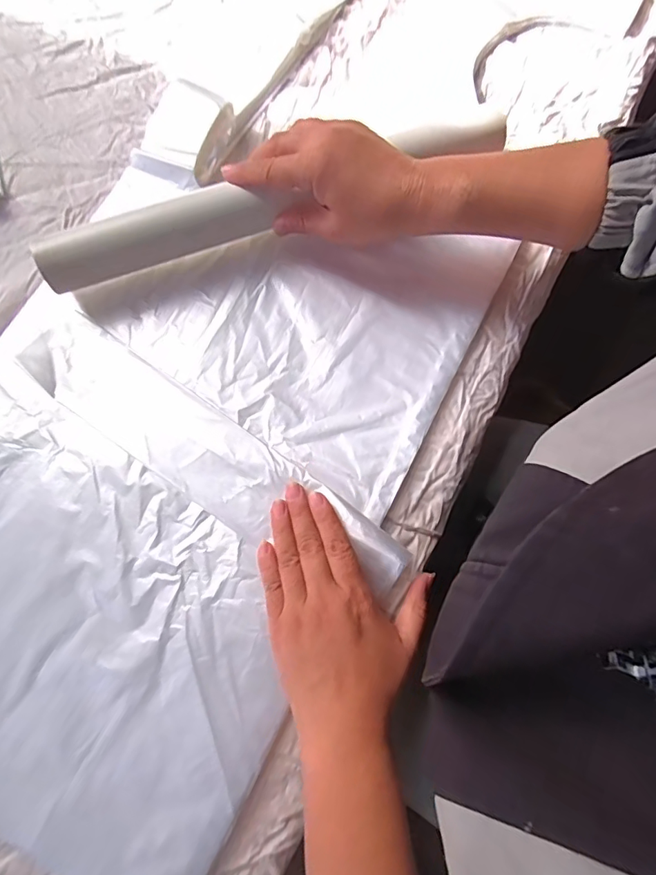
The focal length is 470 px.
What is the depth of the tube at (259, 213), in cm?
35.3
